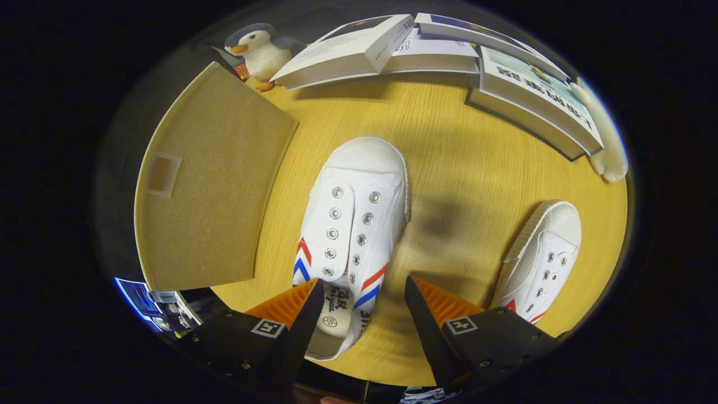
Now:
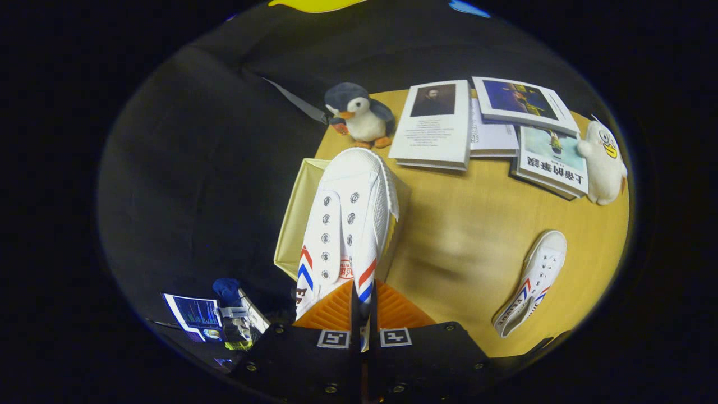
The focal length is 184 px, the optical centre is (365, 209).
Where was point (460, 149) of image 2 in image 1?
[365, 45]
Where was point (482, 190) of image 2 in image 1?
[414, 119]
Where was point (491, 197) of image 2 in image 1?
[431, 130]
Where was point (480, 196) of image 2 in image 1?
[409, 127]
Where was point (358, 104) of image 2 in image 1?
[252, 37]
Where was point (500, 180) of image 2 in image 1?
[451, 109]
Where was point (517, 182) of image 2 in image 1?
[482, 113]
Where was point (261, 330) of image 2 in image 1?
[192, 317]
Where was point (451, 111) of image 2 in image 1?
[372, 26]
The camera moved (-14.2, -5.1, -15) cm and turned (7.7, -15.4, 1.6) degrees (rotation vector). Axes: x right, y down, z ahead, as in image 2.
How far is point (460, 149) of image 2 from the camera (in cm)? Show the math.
Match in image 1: (365, 45)
Lens distortion: too large to triangulate
Estimated depth ≈ 27.8 cm
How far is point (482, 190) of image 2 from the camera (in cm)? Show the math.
Match in image 1: (414, 119)
Lens distortion: too large to triangulate
Estimated depth ≈ 32.5 cm
